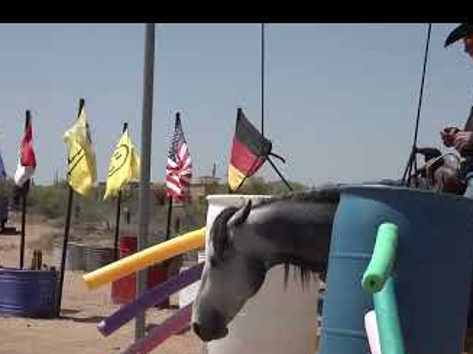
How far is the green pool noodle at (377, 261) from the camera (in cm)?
258.0
